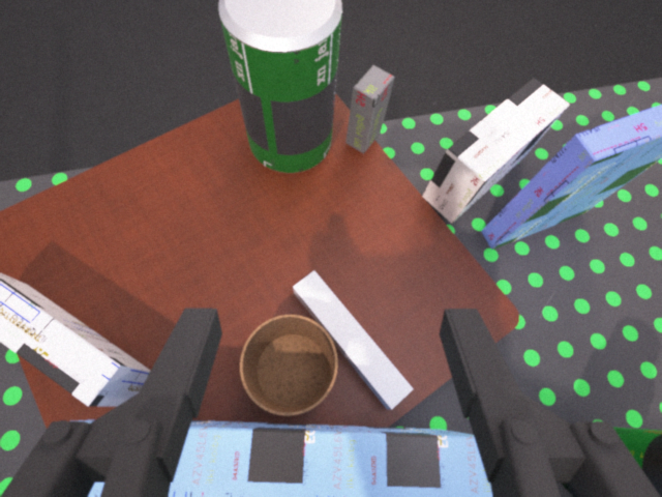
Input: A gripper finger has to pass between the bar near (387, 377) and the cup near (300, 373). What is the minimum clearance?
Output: ~0.7 centimeters
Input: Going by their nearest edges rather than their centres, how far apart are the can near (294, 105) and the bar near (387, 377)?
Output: ~8.4 centimeters
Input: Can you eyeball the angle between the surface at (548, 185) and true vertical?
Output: ~0°
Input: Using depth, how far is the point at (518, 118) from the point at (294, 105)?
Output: ~14.8 centimeters
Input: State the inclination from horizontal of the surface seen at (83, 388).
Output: ~0°
